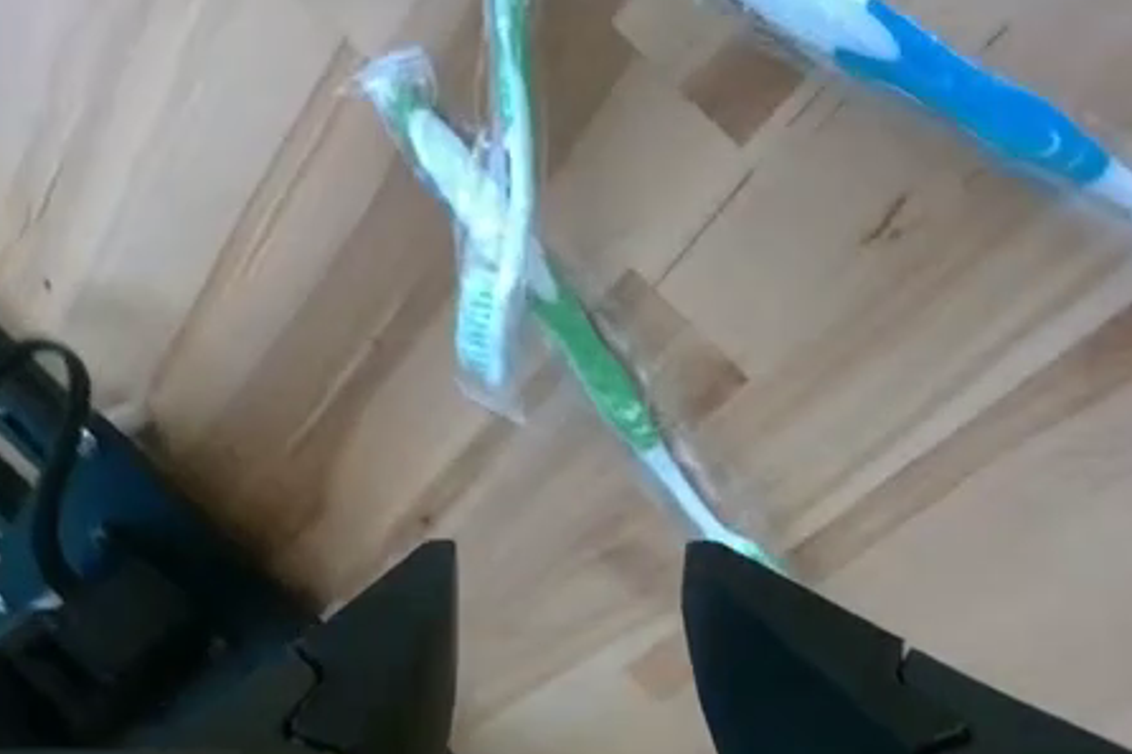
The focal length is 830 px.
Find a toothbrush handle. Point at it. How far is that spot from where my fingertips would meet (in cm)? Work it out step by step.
Where the fingertips would meet: pixel (571, 581), depth ≈ 11.0 cm
Toothbrush handle: pixel (1029, 130), depth ≈ 17.2 cm
Forward = object depth − fingertip depth = 17.2 − 11.0 = 6.2 cm
Right of the fingertips ≈ 10.3 cm
Down from the fingertips ≈ -8.4 cm
Distance = √(forward² + right² + down²) = √(6.2² + 10.3² + (-8.4)²) = 14.7 cm
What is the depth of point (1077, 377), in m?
0.19
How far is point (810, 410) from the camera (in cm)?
21.5
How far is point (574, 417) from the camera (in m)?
0.24
